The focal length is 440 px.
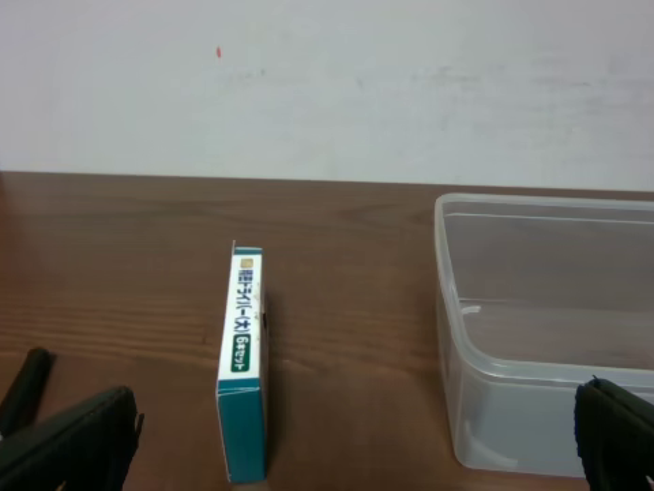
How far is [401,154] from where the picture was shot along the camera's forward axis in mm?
586

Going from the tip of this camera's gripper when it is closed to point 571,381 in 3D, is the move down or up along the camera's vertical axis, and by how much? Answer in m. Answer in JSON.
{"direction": "down", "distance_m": 0.027}

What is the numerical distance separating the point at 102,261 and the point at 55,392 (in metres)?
0.17

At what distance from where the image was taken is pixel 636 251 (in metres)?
0.32

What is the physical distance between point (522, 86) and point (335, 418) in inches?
17.51

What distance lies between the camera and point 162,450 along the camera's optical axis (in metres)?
0.28

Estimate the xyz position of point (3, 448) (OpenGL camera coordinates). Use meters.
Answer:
(-0.048, -0.030, -0.069)

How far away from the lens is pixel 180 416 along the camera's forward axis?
11.70 inches

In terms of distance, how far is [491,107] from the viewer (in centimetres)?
53.6

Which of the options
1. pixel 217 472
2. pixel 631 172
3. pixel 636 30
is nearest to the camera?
pixel 217 472

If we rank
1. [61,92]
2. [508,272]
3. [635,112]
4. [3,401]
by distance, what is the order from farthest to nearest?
[61,92] > [635,112] > [508,272] > [3,401]

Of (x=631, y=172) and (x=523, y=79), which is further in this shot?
(x=631, y=172)

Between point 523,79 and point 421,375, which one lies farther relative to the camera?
point 523,79

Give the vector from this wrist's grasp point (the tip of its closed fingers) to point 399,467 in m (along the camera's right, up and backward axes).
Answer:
(0.038, -0.098, -0.165)

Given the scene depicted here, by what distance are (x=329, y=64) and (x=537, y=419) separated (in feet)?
1.51

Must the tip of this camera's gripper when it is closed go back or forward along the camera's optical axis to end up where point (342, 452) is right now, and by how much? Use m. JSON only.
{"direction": "forward", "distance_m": 0.176}

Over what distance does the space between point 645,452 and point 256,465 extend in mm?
223

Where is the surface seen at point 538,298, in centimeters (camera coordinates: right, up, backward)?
(18.5, -4.6, -37.3)

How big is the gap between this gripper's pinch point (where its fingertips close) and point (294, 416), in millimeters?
215

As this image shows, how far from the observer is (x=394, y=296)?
0.40m

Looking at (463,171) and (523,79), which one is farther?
(463,171)

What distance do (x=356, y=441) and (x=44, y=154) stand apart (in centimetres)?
62.7

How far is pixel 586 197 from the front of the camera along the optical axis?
56.4 centimetres

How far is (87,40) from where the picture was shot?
570 millimetres

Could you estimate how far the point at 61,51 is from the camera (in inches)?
22.92

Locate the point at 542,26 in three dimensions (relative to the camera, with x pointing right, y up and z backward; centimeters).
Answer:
(24.5, 24.8, -48.2)

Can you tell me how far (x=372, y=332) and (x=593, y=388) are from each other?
0.28 m
